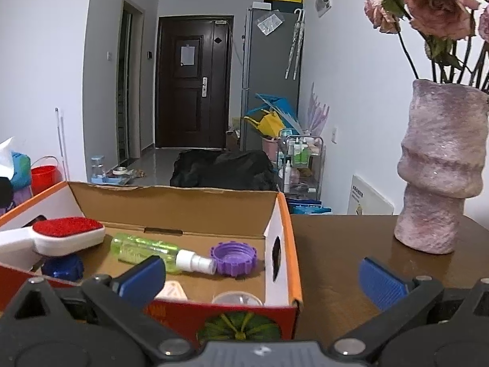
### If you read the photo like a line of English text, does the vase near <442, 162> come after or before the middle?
after

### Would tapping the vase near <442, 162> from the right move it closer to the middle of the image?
yes

